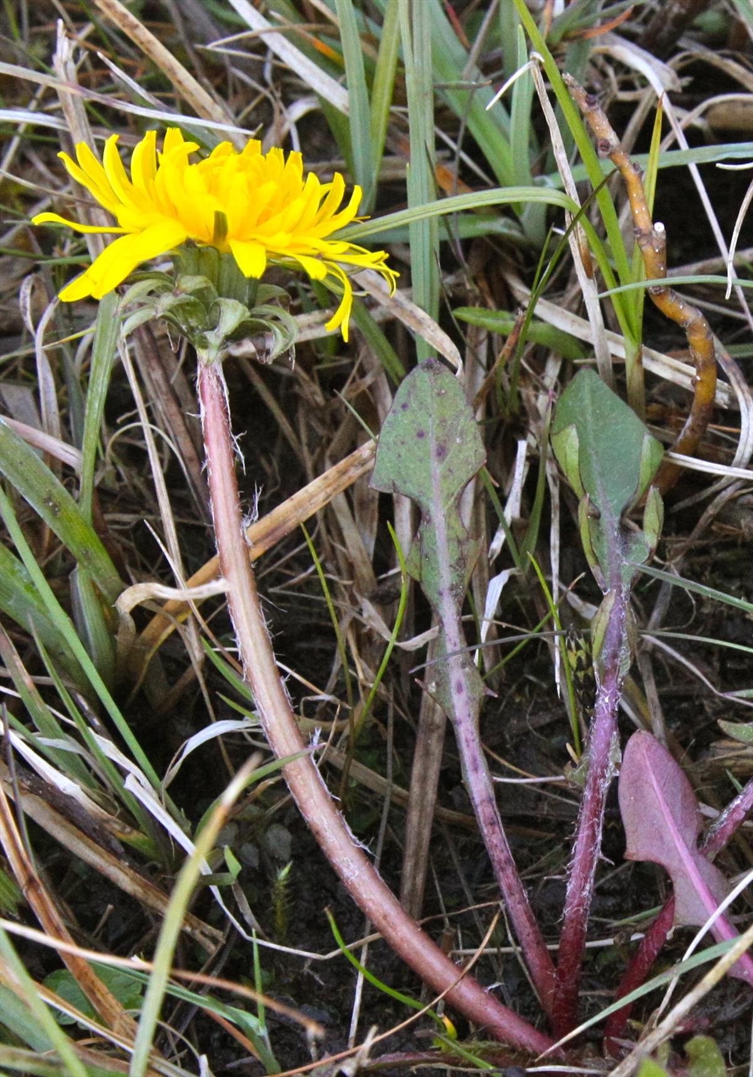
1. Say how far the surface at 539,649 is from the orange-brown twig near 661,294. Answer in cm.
4.1
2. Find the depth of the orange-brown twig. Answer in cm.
14.0
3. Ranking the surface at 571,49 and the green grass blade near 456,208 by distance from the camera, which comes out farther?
surface at 571,49
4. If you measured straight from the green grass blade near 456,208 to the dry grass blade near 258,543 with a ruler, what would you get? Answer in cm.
4.1
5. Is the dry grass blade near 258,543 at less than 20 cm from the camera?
Yep
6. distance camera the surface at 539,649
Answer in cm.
15.3
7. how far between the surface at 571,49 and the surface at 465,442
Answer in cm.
5.4
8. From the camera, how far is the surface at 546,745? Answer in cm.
15.0
